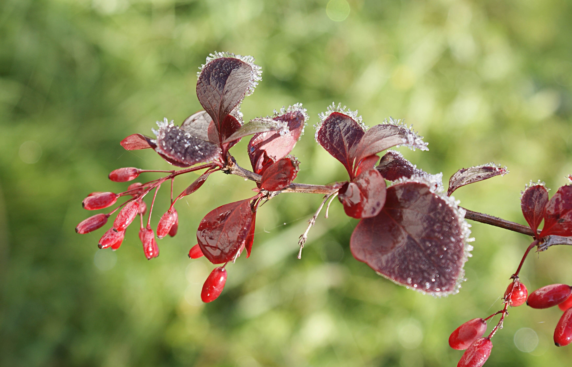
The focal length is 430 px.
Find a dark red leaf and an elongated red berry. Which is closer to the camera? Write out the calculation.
Dark red leaf: at (415, 240), depth ≈ 9.4 cm
Elongated red berry: at (467, 334), depth ≈ 11.4 cm
Comparison: 9.4 < 11.4
Answer: dark red leaf
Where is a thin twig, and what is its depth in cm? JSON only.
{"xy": [311, 224], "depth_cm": 11.4}
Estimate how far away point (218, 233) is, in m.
0.11
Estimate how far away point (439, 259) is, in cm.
9.2
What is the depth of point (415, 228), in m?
0.09
